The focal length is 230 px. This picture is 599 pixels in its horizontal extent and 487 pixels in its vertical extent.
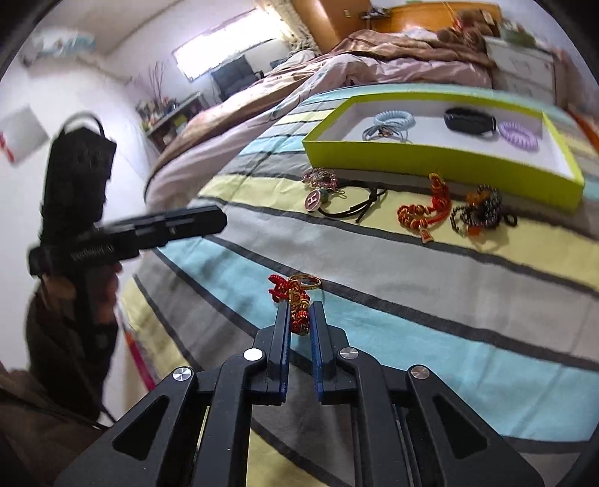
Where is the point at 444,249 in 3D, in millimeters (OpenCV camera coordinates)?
(95, -1, 128)

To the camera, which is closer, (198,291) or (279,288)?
(279,288)

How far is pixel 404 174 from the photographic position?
0.182m

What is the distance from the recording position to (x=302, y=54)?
190.8cm

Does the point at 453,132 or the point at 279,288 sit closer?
the point at 279,288

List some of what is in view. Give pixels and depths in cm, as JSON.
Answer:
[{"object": "red-and-gold charm", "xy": [298, 300], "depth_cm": 13.7}]

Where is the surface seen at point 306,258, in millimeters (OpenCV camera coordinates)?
(7, 5, 172)

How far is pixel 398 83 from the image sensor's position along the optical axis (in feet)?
1.062

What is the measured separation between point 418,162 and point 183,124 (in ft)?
9.131

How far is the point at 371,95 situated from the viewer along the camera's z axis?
0.856 ft

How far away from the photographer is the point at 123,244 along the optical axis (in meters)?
0.105

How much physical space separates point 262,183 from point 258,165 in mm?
58

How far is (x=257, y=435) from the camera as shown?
10.3 cm

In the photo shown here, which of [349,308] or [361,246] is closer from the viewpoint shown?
[349,308]

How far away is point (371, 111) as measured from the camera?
0.277 metres

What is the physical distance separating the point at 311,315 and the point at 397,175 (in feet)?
0.488

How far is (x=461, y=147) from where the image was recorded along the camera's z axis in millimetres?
170

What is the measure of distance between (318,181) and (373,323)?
144mm
